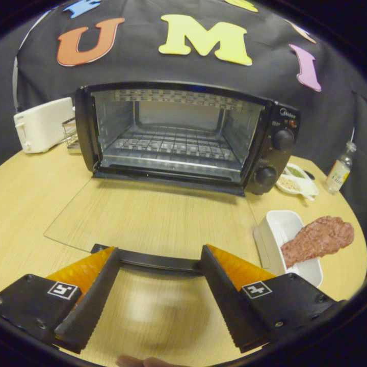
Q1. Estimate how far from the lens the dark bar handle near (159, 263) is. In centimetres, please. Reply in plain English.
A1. From the lens, the dark bar handle near (159, 263) is about 13.3 cm away.

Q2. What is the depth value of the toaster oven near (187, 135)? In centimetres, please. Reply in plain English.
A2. From where the picture was taken, the toaster oven near (187, 135) is about 42.8 cm away.

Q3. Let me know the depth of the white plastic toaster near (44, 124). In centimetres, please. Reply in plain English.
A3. The camera sees the white plastic toaster near (44, 124) at a depth of 31.3 cm.

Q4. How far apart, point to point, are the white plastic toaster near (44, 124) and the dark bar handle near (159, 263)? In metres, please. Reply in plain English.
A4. Measured point to point, the white plastic toaster near (44, 124) and the dark bar handle near (159, 263) are 0.504 m apart.

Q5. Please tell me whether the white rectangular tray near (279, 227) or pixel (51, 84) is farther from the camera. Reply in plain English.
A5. Looking at the white rectangular tray near (279, 227) and pixel (51, 84), the one further back is pixel (51, 84).

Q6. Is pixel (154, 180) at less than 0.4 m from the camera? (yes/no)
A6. yes

